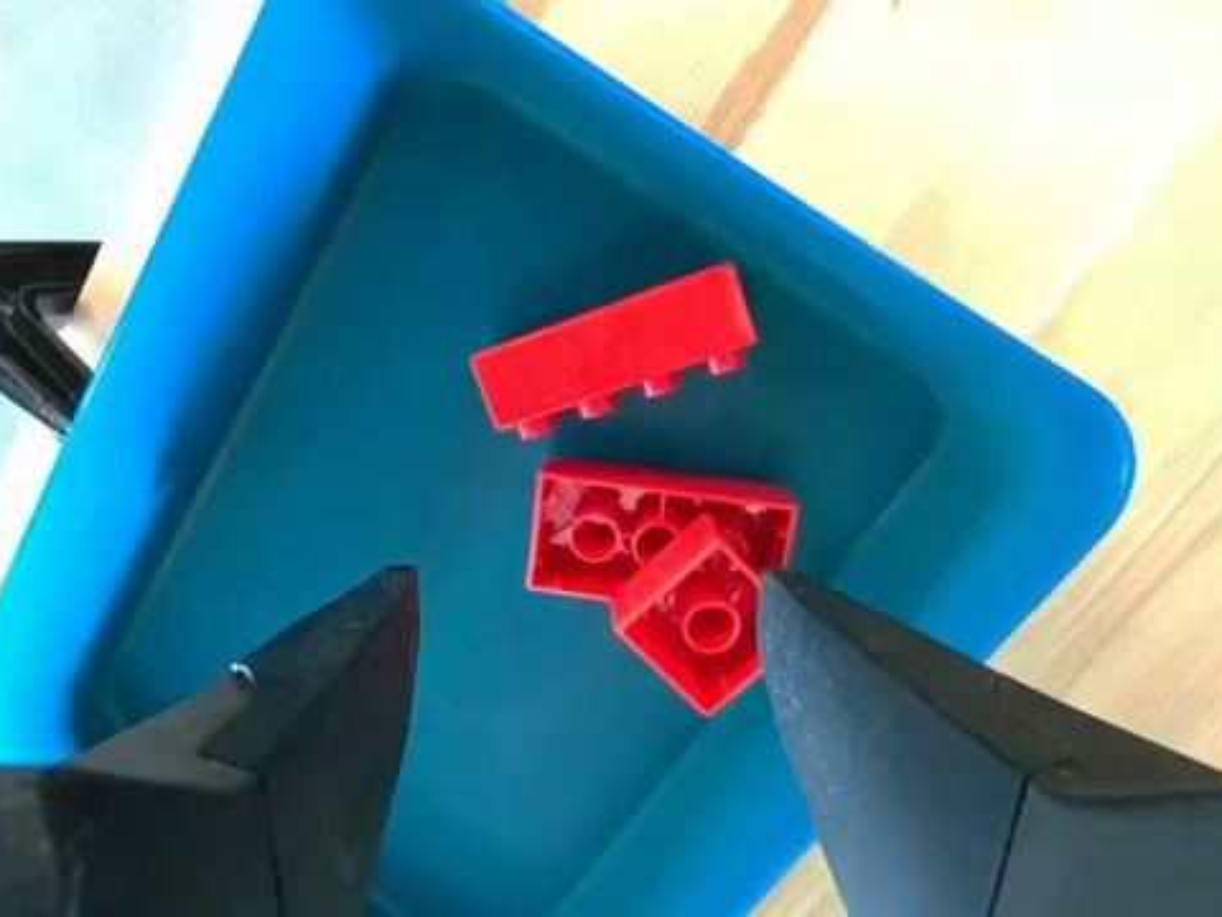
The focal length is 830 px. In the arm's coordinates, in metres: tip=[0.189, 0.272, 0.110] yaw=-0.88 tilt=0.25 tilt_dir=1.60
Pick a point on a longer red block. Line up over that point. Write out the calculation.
Longer red block: at (670, 329)
Going straight down, the gripper lands at: (654, 452)
Offset right in the image ~ 0.005 m
Offset up in the image ~ 0.035 m
Image right, in the arm's axes = (cos(yaw), sin(yaw)) = (cos(-0.88), sin(-0.88)) = (0.637, -0.771)
Image up, in the arm's axes = (-sin(yaw), cos(yaw)) = (0.771, 0.637)
Move = offset right * image right + offset up * image up = 0.005 * (0.637, -0.771) + 0.035 * (0.771, 0.637) = (0.030, 0.018) m
Goal = tip + move = (0.189, 0.272) + (0.030, 0.018) = (0.219, 0.290) m
Distance to move = sqrt(0.030**2 + 0.018**2) = 0.035 m
Already lined up (within 0.02 m)? 0.035 >= 0.02, so no
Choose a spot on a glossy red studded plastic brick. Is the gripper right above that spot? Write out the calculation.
Glossy red studded plastic brick: at (614, 510)
Going straight down, the gripper lands at: (654, 452)
Offset right in the image ~ -0.009 m
Offset up in the image ~ -0.011 m
Image right, in the arm's axes = (cos(yaw), sin(yaw)) = (cos(-0.88), sin(-0.88)) = (0.637, -0.771)
Image up, in the arm's axes = (-sin(yaw), cos(yaw)) = (0.771, 0.637)
Move = offset right * image right + offset up * image up = -0.009 * (0.637, -0.771) + (-0.011) * (0.771, 0.637) = (-0.014, 0.000) m
Goal = tip + move = (0.189, 0.272) + (-0.014, 0.000) = (0.175, 0.272) m
Distance to move = sqrt((-0.014)**2 + 0.000**2) = 0.014 m
Lined up (within 0.02 m)? 0.014 < 0.02, so yes
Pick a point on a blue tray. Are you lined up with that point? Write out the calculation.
Blue tray: at (439, 192)
Going straight down, the gripper lands at: (654, 452)
Offset right in the image ~ -0.059 m
Offset up in the image ~ 0.070 m
Image right, in the arm's axes = (cos(yaw), sin(yaw)) = (cos(-0.88), sin(-0.88)) = (0.637, -0.771)
Image up, in the arm's axes = (-sin(yaw), cos(yaw)) = (0.771, 0.637)
Move = offset right * image right + offset up * image up = -0.059 * (0.637, -0.771) + 0.070 * (0.771, 0.637) = (0.016, 0.090) m
Goal = tip + move = (0.189, 0.272) + (0.016, 0.090) = (0.205, 0.362) m
Distance to move = sqrt(0.016**2 + 0.090**2) = 0.091 m
Lined up (within 0.02 m)? 0.091 >= 0.02, so no
